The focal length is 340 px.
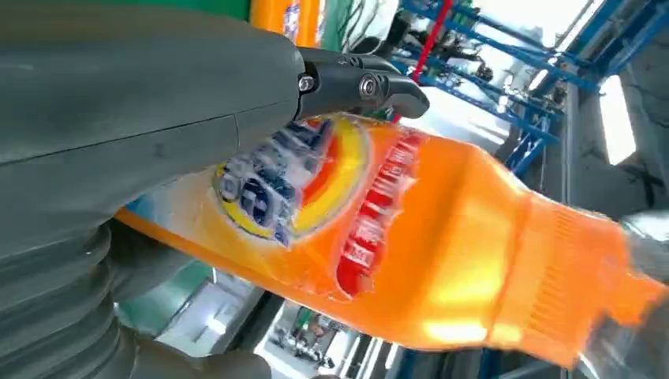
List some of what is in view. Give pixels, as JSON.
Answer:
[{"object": "labelled bottle", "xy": [379, 229]}]

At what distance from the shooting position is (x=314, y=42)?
0.600 m
